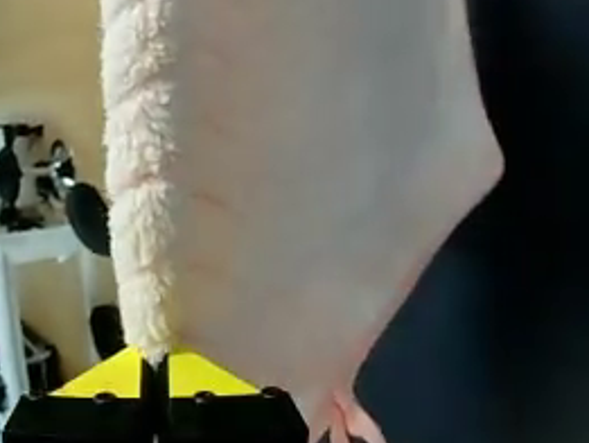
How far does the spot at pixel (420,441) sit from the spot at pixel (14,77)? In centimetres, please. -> 276.9
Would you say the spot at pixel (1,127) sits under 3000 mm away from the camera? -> yes
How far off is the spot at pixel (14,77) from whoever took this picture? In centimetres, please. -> 234.7
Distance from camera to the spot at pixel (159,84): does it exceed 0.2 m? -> no
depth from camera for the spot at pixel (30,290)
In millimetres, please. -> 2435
